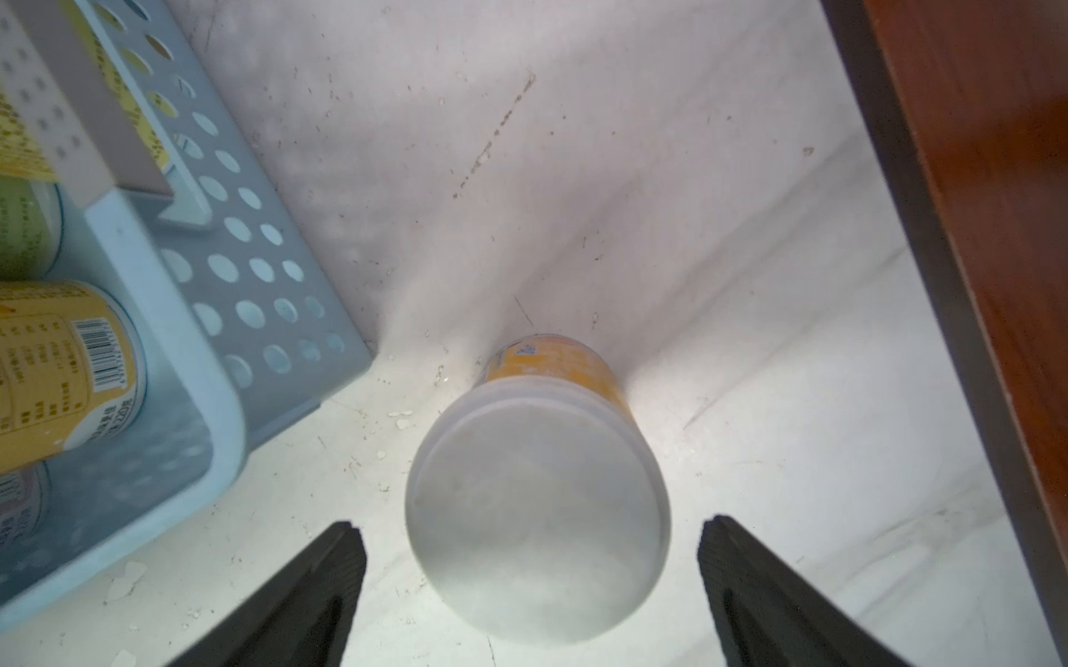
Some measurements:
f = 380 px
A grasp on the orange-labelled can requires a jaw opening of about 6.6 cm.
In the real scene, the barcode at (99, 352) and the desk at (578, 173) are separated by 22.0 cm, point to point.
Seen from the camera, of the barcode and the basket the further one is the barcode.
